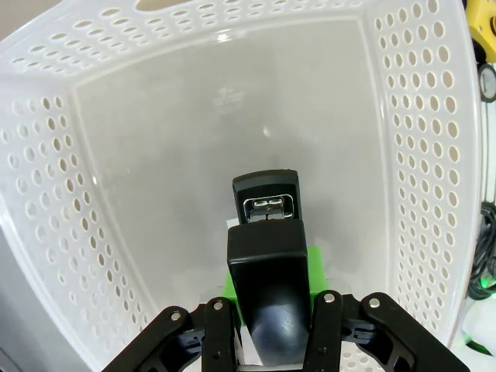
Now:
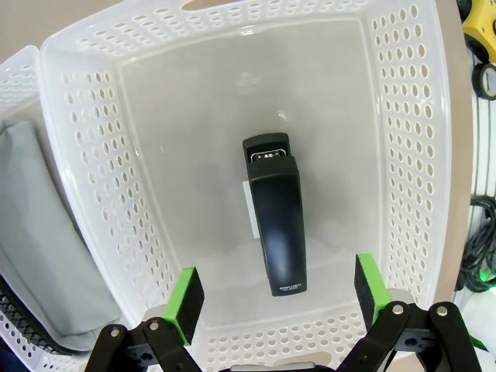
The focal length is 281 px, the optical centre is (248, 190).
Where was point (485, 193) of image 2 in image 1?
[485, 199]
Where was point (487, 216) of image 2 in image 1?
[487, 222]
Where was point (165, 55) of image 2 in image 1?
[125, 71]
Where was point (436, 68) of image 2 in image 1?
[464, 76]
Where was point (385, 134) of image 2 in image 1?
[393, 154]
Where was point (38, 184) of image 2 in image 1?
out of view
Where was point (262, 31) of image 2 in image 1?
[243, 35]
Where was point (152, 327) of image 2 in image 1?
on the gripper
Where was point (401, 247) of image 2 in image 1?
[412, 280]
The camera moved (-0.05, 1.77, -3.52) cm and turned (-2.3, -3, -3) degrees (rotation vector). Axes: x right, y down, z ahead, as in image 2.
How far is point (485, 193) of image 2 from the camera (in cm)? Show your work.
Same point in image 1: (485, 199)
Lens distortion: too large to triangulate
Estimated depth ~ 36.9 cm
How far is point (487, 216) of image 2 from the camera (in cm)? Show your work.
Same point in image 1: (487, 222)
Lens distortion: too large to triangulate
Estimated depth ~ 38.1 cm
